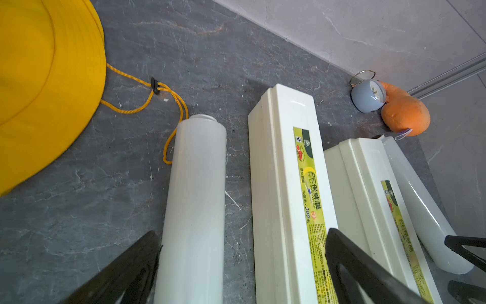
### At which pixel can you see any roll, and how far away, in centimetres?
column 194, row 200, 18 centimetres

